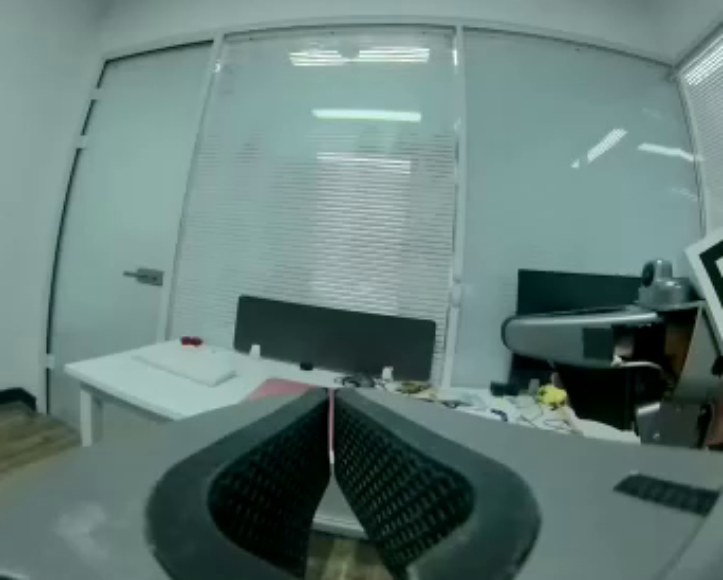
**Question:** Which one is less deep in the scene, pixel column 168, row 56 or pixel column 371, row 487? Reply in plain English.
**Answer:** The nearer one is pixel column 371, row 487.

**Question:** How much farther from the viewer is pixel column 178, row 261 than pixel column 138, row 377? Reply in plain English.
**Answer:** Close to 0.51 metres.

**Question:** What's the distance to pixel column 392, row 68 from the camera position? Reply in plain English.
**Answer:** Depth: 1.23 metres.

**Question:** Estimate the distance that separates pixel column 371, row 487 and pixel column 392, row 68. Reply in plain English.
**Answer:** It comes to 1.56 metres.

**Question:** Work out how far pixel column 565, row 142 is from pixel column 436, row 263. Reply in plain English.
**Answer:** Around 0.78 metres.

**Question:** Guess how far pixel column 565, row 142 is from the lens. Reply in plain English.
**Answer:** That's 1.18 metres.

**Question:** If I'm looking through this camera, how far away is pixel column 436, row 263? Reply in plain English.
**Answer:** 1.25 metres from the camera.

